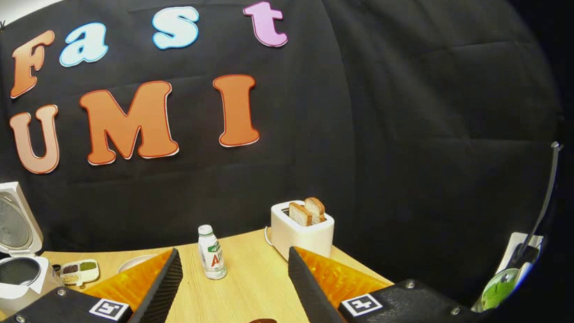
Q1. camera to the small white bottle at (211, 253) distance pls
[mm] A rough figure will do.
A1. 488

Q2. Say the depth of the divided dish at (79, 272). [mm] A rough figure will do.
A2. 389

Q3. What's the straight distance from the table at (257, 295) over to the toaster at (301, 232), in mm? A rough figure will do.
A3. 206

